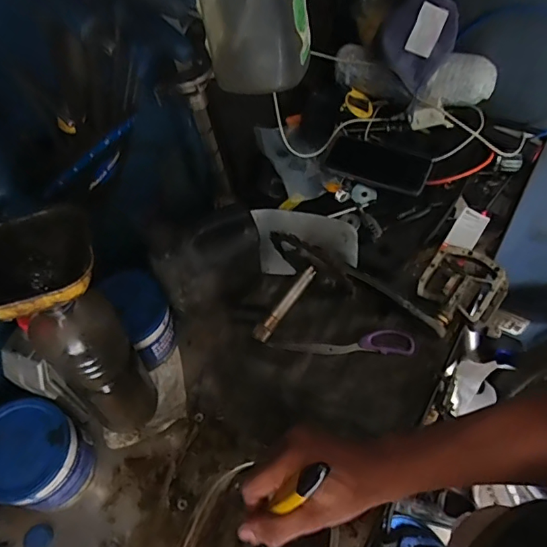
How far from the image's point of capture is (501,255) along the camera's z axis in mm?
1026

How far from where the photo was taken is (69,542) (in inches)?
21.03

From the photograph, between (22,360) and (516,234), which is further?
(516,234)

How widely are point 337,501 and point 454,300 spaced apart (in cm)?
34.1

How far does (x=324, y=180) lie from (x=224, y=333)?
0.277m

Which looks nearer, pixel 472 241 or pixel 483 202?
pixel 472 241

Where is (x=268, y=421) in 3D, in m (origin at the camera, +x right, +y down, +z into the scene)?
(-0.006, 0.183, 0.584)

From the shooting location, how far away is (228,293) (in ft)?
2.106

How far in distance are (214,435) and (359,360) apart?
20.8cm

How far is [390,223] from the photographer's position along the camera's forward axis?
66.3cm

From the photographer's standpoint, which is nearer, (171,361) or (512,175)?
(171,361)

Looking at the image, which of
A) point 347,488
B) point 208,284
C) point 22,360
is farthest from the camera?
point 208,284

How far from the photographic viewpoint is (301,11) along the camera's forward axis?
25.9 centimetres

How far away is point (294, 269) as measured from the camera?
701mm

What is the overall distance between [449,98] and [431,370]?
44.1 centimetres

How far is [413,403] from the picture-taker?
58.4 centimetres

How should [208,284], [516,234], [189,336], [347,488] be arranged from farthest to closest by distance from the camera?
[516,234], [189,336], [208,284], [347,488]

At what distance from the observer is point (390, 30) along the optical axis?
2.477 feet

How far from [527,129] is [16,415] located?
86.5cm

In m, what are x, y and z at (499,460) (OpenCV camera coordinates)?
(0.182, 0.151, 0.383)

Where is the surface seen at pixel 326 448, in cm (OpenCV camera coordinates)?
(4.6, 15.3, 41.4)

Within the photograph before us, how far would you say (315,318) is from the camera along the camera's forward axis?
0.671 m

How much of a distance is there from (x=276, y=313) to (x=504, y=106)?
1.922 ft
